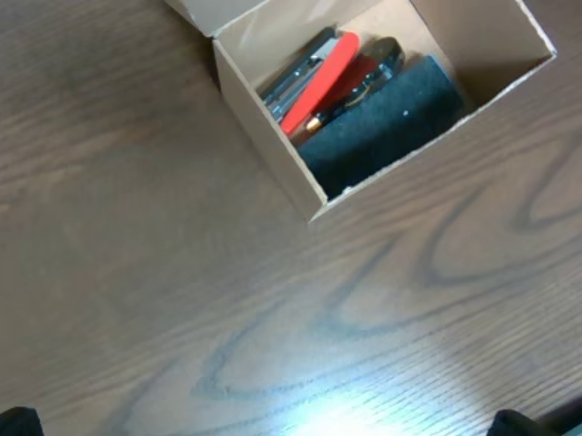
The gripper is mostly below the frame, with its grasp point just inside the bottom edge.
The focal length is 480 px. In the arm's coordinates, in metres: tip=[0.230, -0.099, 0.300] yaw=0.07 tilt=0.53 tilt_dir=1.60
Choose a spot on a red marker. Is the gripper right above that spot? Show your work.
Red marker: pixel (342, 53)
Where the gripper would land: (248, 333)
Offset right in the image ≈ 0.074 m
Offset up in the image ≈ 0.231 m
Image right, in the arm's axes = (cos(yaw), sin(yaw)) = (cos(0.07), sin(0.07)) = (0.998, 0.070)
Image up, in the arm's axes = (-sin(yaw), cos(yaw)) = (-0.070, 0.998)
Move = offset right * image right + offset up * image up = 0.074 * (0.998, 0.070) + 0.231 * (-0.070, 0.998) = (0.058, 0.236) m
Goal = tip + move = (0.230, -0.099) + (0.058, 0.236) = (0.288, 0.137) m
Length of the move = sqrt(0.058^2 + 0.236^2) = 0.243 m
Lined up (within 0.02 m)? 0.243 >= 0.02, so no
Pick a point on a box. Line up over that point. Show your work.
Box: pixel (484, 37)
Where the gripper would land: (248, 333)
Offset right in the image ≈ 0.177 m
Offset up in the image ≈ 0.230 m
Image right, in the arm's axes = (cos(yaw), sin(yaw)) = (cos(0.07), sin(0.07)) = (0.998, 0.070)
Image up, in the arm's axes = (-sin(yaw), cos(yaw)) = (-0.070, 0.998)
Move = offset right * image right + offset up * image up = 0.177 * (0.998, 0.070) + 0.230 * (-0.070, 0.998) = (0.161, 0.242) m
Goal = tip + move = (0.230, -0.099) + (0.161, 0.242) = (0.391, 0.143) m
Length of the move = sqrt(0.161^2 + 0.242^2) = 0.291 m
Already lined up (within 0.02 m)? 0.291 >= 0.02, so no
